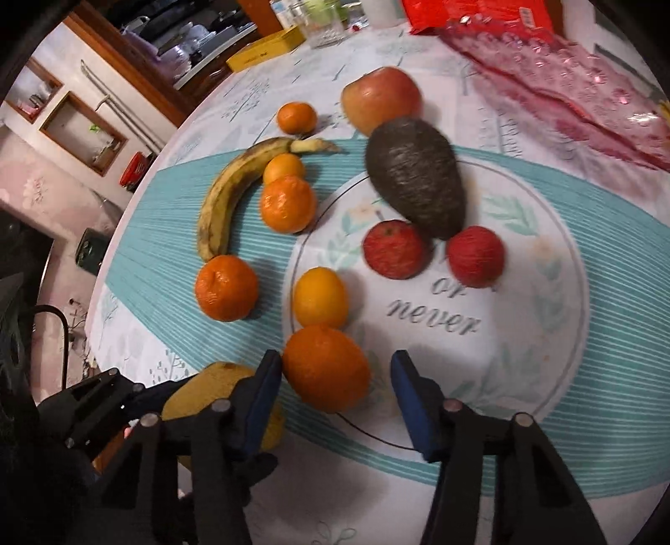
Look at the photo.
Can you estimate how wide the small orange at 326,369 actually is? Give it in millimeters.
35mm
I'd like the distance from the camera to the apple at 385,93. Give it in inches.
5.6in
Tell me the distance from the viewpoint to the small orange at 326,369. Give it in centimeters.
10.4cm
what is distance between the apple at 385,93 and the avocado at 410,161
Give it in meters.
0.075m
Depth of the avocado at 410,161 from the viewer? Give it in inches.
4.7in
